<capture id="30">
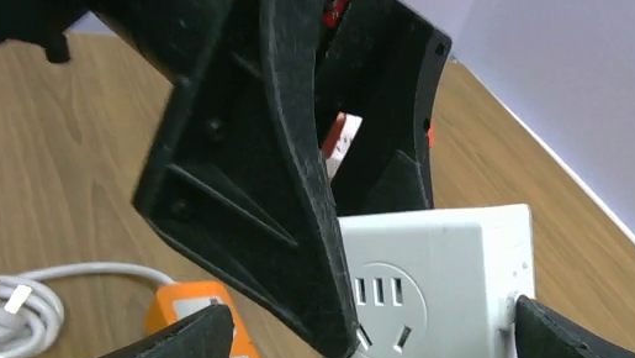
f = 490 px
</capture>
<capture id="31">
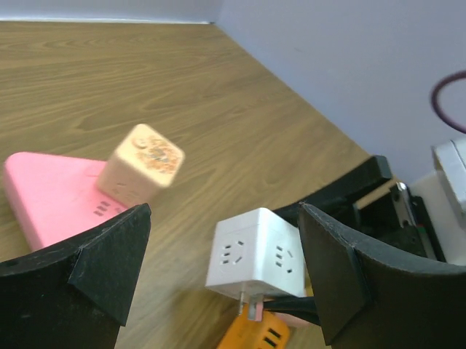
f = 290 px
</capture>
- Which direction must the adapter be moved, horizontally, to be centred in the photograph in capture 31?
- right
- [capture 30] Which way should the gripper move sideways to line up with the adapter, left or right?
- right
